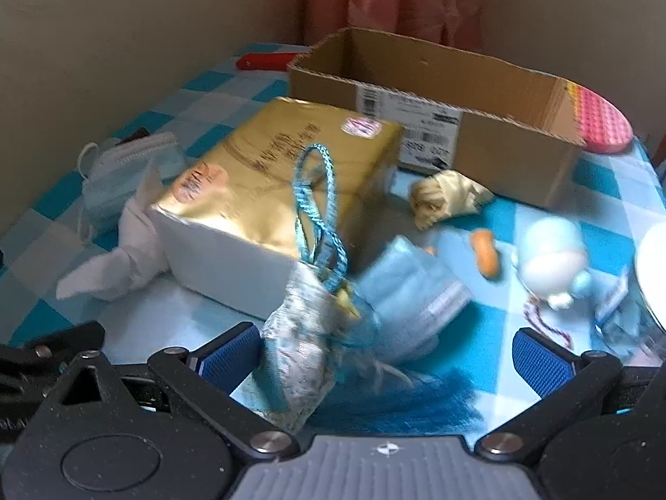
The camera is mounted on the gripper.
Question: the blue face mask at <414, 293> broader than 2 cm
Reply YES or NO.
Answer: YES.

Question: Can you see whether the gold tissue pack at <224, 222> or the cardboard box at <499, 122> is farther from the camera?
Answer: The cardboard box.

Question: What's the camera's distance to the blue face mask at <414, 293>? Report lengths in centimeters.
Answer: Approximately 19 cm.

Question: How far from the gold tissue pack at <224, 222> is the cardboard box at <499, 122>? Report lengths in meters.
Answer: Approximately 0.19 m.

